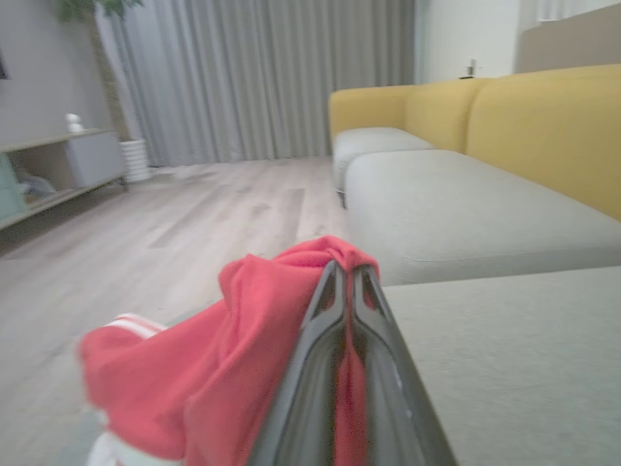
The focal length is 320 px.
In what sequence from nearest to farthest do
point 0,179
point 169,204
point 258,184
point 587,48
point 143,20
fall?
1. point 587,48
2. point 0,179
3. point 169,204
4. point 258,184
5. point 143,20

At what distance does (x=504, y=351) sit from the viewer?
0.951 ft

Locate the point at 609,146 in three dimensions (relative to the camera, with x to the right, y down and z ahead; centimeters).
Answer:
(74.2, -21.9, 69.2)

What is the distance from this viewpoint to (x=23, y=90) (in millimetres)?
2274

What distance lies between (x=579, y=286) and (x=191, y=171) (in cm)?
342.7

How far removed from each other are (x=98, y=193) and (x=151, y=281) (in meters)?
1.966

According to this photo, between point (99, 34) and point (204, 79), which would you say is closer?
point (99, 34)

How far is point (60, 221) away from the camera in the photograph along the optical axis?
7.243 feet

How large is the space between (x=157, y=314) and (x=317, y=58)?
3.136 m

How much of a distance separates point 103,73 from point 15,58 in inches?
26.18

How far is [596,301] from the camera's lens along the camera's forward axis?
341mm

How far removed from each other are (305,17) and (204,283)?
121.47 inches

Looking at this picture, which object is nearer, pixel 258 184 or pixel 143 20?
pixel 258 184

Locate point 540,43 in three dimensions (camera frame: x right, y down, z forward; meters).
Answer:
(1.082, -0.902, 1.373)

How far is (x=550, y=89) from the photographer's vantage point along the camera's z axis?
91.6 cm

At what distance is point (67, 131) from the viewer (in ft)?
8.620

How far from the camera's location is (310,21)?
3.243 meters

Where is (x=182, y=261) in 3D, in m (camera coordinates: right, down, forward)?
(-0.560, 0.126, 1.467)

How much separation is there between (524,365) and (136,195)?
2886 millimetres

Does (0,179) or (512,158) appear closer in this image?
(512,158)

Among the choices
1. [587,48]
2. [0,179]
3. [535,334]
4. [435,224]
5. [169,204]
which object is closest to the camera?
[535,334]

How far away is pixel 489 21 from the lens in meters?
1.768

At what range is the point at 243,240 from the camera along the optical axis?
1618 mm
